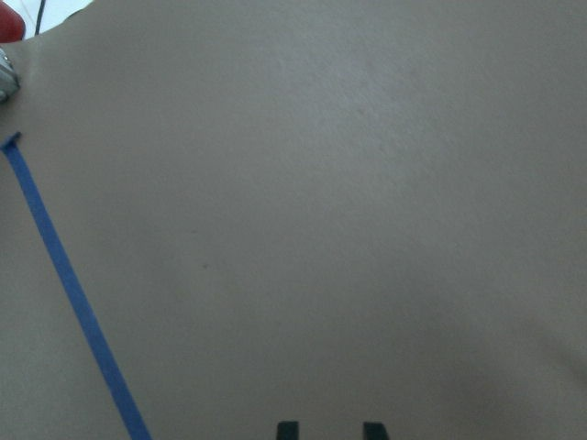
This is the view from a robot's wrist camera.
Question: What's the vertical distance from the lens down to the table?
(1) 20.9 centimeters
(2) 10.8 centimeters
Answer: (1)

